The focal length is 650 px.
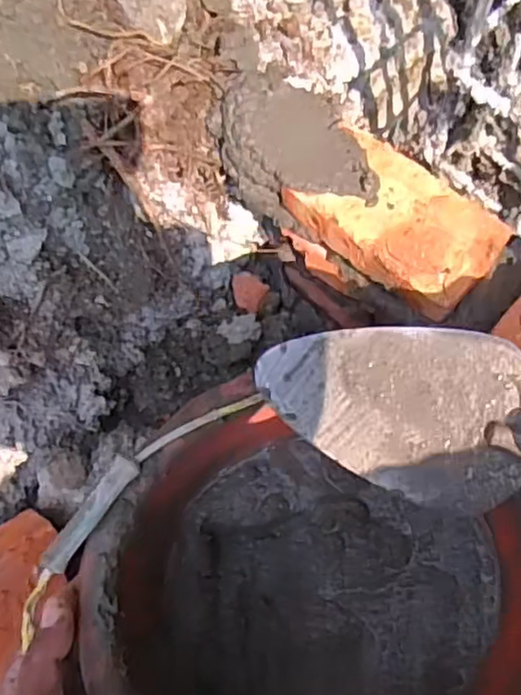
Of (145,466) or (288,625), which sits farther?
(288,625)

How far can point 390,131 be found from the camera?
0.634 meters

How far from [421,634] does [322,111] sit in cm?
38.4

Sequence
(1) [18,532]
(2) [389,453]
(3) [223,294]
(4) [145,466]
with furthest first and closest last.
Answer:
1. (3) [223,294]
2. (1) [18,532]
3. (4) [145,466]
4. (2) [389,453]

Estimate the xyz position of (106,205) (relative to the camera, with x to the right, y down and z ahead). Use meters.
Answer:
(-0.115, -0.106, 0.496)

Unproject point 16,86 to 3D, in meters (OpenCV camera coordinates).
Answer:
(-0.166, -0.178, 0.459)

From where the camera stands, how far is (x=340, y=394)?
35.1cm

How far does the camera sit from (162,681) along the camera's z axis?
0.433m

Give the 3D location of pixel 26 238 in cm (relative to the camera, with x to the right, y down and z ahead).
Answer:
(-16.2, -7.5, 46.1)

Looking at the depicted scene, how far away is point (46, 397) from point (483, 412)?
1.126 ft

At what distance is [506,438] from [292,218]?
0.258 meters

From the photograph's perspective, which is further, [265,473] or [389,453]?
[265,473]

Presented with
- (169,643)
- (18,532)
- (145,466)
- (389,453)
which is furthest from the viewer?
(18,532)

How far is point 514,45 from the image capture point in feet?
1.620

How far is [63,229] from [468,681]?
16.70 inches

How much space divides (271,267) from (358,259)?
0.530ft

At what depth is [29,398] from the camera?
1.677ft

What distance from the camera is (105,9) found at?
0.482 m

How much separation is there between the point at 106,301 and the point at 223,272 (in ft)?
0.441

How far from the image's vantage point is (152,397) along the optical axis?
60.8 centimetres

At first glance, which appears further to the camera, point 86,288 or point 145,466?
point 86,288

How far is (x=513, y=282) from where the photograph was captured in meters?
0.470

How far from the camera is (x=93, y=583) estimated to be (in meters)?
0.370
